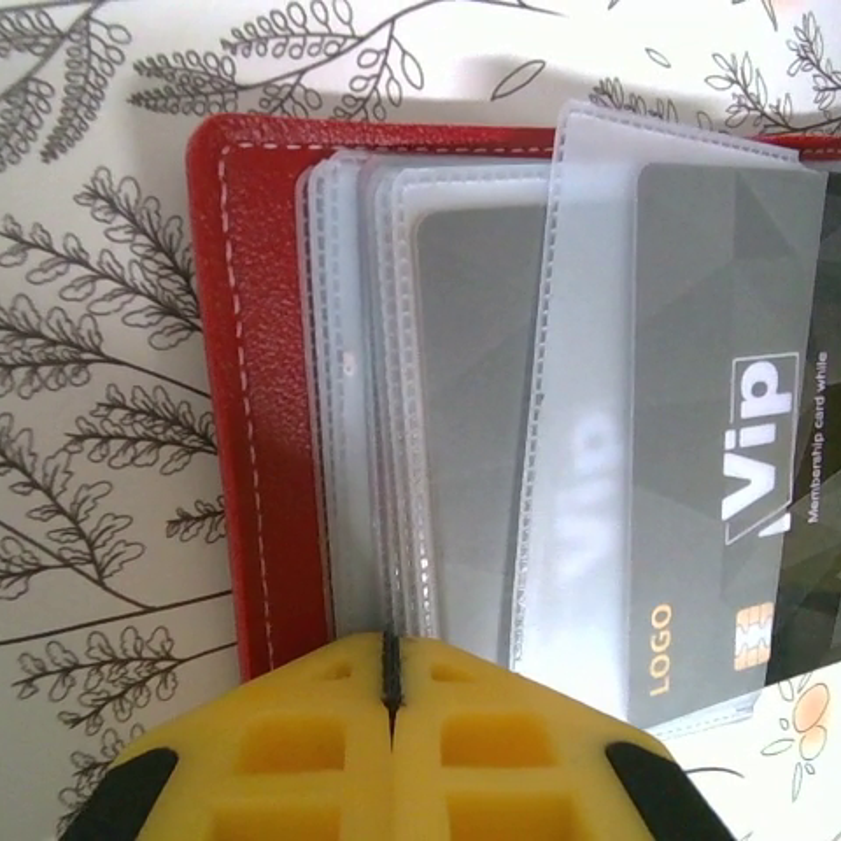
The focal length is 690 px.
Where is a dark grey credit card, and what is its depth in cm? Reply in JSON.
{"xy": [759, 261], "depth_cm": 10.1}
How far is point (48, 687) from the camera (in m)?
0.083
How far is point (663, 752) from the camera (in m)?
0.061
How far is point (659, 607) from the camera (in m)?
0.104
